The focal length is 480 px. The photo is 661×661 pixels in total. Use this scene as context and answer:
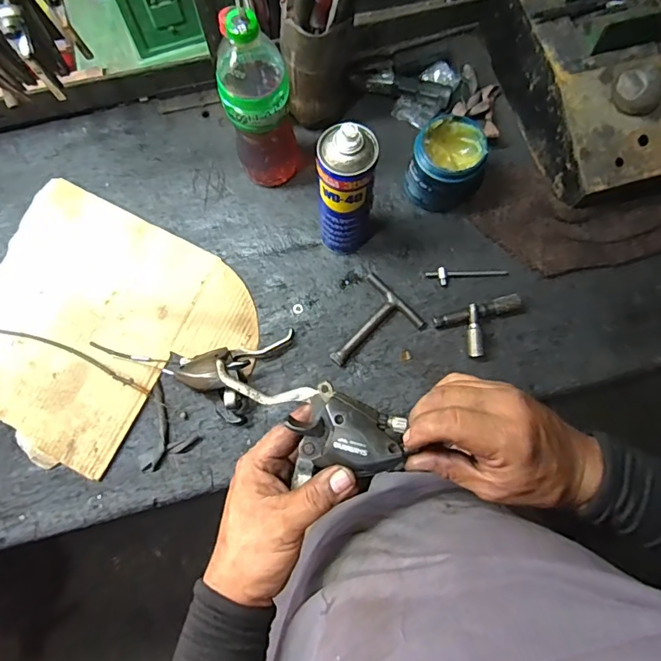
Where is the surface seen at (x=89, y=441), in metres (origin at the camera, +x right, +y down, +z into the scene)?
(-0.313, 0.141, 0.621)

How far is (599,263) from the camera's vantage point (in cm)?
67.3

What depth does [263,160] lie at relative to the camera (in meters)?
0.621

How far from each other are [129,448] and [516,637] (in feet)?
1.669

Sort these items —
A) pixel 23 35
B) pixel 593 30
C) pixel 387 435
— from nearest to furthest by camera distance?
1. pixel 387 435
2. pixel 23 35
3. pixel 593 30

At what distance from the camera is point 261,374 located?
0.646 metres

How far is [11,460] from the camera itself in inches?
24.36

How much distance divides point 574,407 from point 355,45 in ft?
4.803

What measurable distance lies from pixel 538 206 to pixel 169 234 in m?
0.517

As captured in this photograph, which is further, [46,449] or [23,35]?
[46,449]

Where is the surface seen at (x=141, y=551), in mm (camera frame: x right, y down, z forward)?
(-550, 631, 1421)

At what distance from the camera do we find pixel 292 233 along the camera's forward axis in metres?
0.682

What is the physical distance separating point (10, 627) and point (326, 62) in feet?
5.087

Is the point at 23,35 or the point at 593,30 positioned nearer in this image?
the point at 23,35

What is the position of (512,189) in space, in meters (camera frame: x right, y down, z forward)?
(0.258, -0.204, 0.687)

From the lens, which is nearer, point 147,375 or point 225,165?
point 147,375

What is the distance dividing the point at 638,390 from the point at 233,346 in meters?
1.498

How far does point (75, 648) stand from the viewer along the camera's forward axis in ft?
4.258

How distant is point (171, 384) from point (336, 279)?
26.4cm

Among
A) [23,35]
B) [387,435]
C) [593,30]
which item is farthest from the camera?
[593,30]

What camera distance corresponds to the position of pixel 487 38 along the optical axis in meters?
0.729

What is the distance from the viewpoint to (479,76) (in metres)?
0.759

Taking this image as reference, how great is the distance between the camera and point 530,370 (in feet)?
2.143
